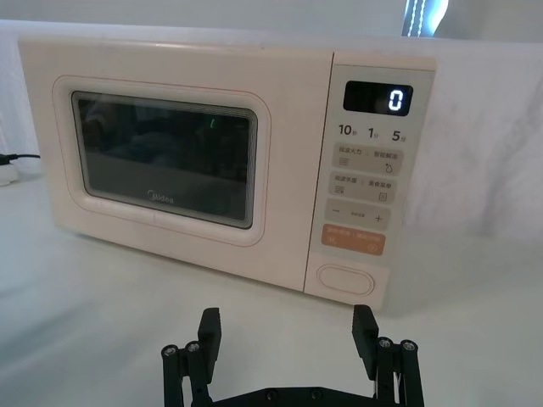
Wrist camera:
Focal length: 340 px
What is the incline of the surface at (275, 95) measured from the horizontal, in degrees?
around 88°
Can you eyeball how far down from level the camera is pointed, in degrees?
around 22°
